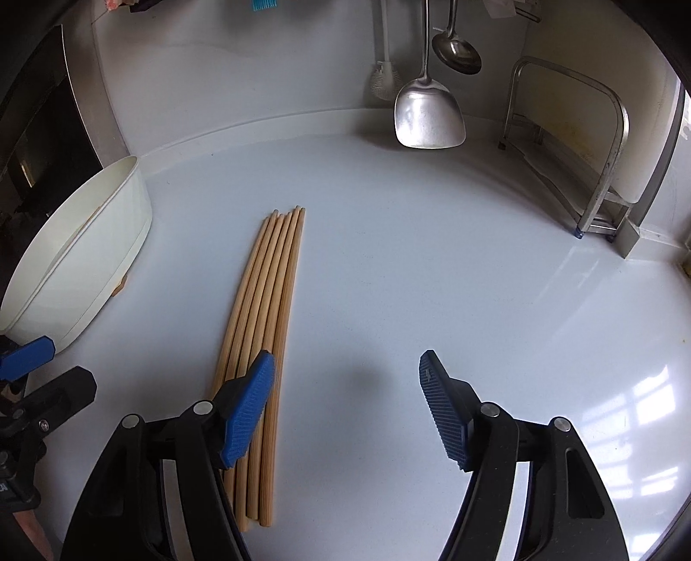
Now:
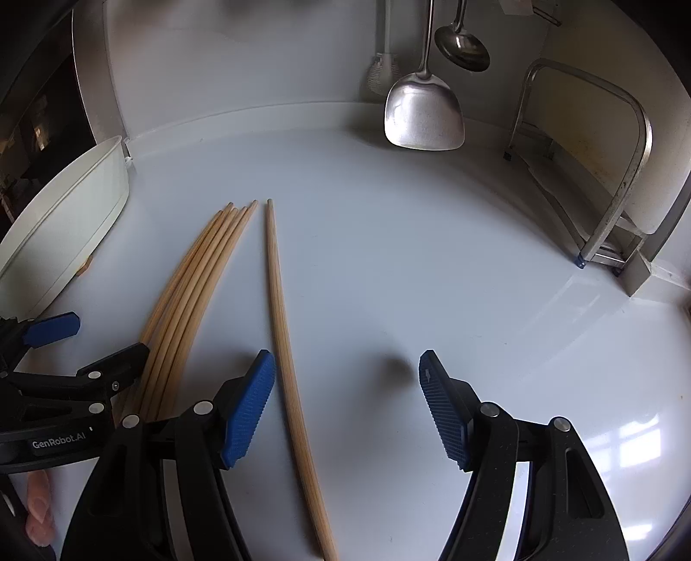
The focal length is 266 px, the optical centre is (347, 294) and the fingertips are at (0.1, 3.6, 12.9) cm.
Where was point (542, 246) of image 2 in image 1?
[542, 223]
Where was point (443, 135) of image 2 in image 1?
[447, 134]
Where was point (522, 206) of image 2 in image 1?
[521, 189]
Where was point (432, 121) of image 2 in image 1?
[437, 121]
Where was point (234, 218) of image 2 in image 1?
[282, 223]
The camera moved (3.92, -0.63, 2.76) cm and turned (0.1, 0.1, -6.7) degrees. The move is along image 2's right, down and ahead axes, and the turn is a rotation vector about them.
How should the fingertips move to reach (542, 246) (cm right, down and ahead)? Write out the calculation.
In image 1: (542, 223)
Lens distortion: too large to triangulate
Estimated depth ≈ 18.3 cm
Right of the camera ≈ 17.0 cm
Down from the camera ≈ -4.2 cm
From the fingertips = (right, down, depth) − fingertips = (17.0, -4.2, 18.3) − (0.1, 3.6, 12.9) = (16.9, -7.8, 5.4) cm
Would the fingertips close on that exact spot? no
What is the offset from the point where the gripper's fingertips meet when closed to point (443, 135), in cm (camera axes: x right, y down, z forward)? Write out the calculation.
In image 1: (447, 134)
Lens distortion: too large to triangulate
Estimated depth ≈ 24.5 cm
Right of the camera ≈ 10.8 cm
Down from the camera ≈ -17.8 cm
From the fingertips = (right, down, depth) − fingertips = (10.8, -17.8, 24.5) − (0.1, 3.6, 12.9) = (10.7, -21.4, 11.6) cm
Would the fingertips close on that exact spot? no
